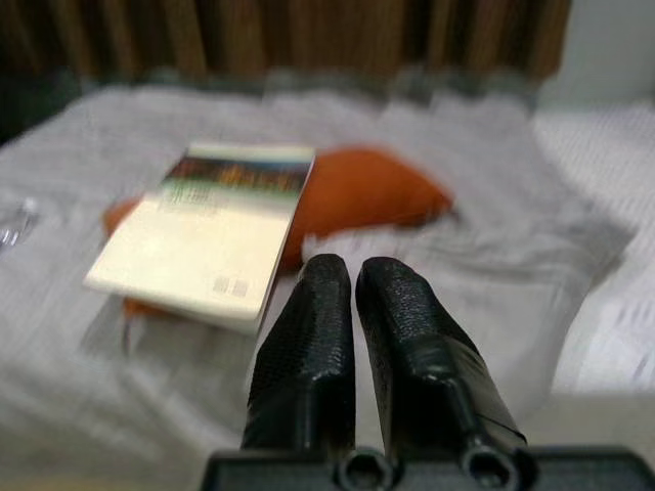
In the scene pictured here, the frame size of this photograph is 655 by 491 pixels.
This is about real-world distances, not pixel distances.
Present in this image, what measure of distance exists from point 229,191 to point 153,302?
16.9 cm

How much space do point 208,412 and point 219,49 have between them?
0.959 metres

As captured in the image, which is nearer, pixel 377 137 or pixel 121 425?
pixel 121 425

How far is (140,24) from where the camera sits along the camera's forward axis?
108.5 cm

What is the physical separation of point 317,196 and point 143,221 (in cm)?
21.3

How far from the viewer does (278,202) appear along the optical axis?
1.684 ft

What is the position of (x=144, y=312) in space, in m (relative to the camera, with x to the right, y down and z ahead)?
(-0.196, 0.075, 0.446)

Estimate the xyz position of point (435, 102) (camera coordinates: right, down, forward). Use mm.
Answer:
(286, -371, 1107)

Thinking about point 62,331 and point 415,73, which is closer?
point 62,331

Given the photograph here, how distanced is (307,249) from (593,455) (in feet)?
1.480

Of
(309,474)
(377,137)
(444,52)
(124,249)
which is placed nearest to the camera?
(309,474)

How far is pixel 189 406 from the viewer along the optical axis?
0.460 metres

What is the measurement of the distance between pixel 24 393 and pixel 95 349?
8.9 centimetres

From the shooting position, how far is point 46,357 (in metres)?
0.477

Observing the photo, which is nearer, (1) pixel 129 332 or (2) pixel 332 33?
(1) pixel 129 332

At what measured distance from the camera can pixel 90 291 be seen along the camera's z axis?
0.535 metres

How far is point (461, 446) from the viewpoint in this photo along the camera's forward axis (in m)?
0.062

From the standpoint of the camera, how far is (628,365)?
0.459 metres

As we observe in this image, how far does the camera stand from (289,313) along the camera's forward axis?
73mm

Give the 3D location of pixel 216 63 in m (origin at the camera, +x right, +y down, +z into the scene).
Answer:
(-0.302, -0.484, 1.126)

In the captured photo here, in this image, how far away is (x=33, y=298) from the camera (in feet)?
1.741

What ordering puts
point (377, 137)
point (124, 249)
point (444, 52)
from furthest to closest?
1. point (444, 52)
2. point (377, 137)
3. point (124, 249)

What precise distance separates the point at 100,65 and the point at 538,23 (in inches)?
44.40
